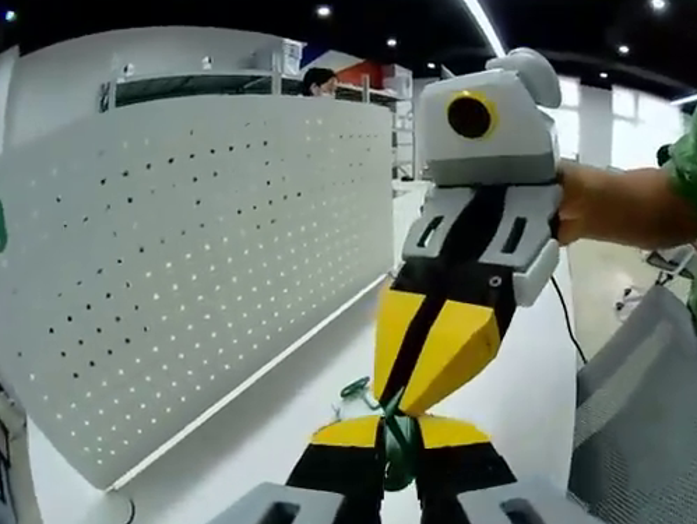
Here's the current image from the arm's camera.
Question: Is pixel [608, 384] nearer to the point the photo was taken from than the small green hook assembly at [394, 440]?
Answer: no

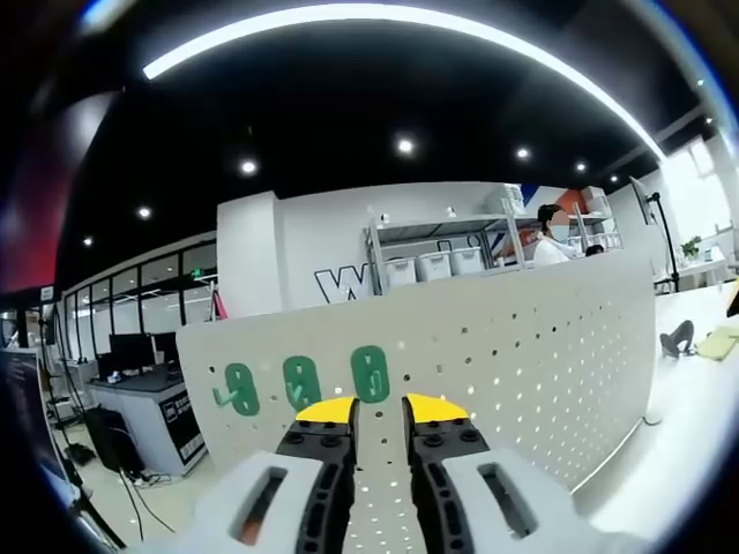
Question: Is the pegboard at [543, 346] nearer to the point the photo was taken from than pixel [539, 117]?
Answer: yes

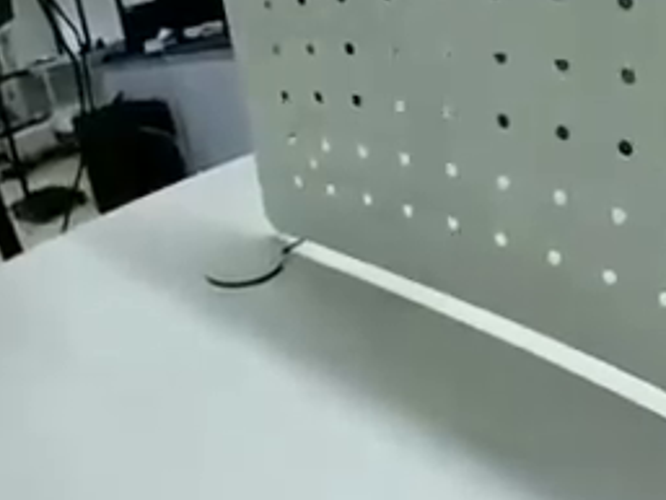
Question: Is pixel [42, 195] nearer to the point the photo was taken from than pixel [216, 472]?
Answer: no

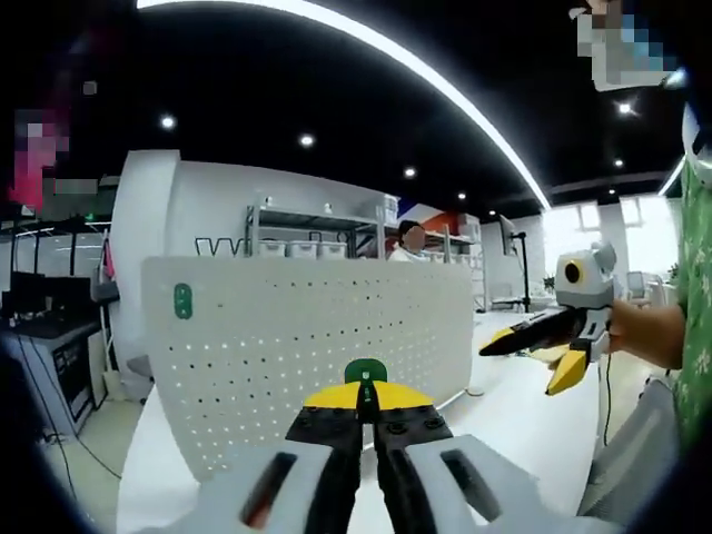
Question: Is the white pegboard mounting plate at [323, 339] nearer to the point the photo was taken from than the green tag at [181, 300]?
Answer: no

